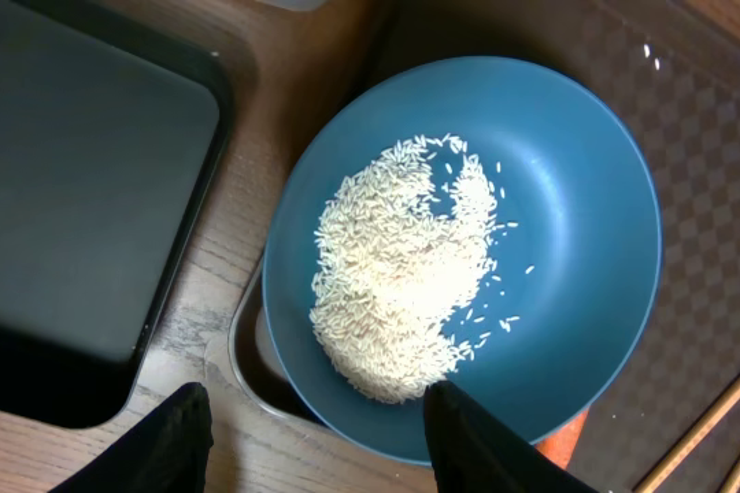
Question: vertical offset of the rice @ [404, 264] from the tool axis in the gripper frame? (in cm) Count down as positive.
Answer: 5

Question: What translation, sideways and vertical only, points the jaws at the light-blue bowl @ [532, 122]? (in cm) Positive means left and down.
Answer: -11, -3

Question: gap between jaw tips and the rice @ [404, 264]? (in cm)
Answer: 16

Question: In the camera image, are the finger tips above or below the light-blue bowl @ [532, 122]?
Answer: below

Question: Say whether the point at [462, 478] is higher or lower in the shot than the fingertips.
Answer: lower

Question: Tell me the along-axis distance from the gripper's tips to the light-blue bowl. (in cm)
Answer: 16

